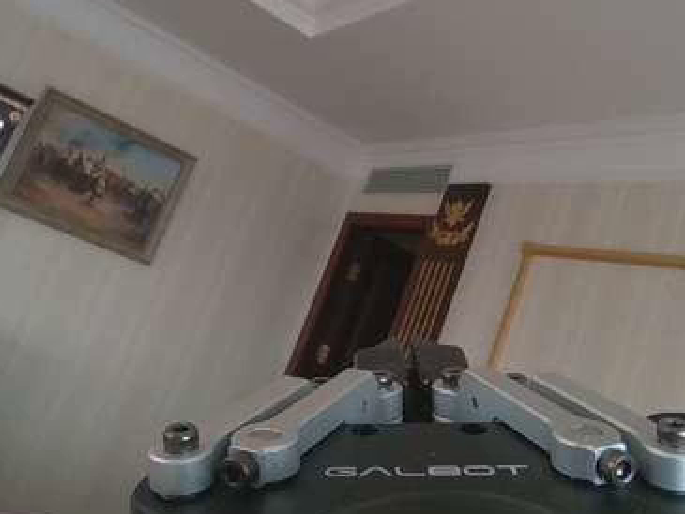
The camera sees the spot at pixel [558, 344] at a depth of 265 cm.
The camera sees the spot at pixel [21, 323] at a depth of 345 cm.
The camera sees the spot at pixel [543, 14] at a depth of 222 cm.
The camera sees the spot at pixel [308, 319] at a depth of 409 cm.
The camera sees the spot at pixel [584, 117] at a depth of 284 cm.
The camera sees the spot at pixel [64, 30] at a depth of 342 cm.
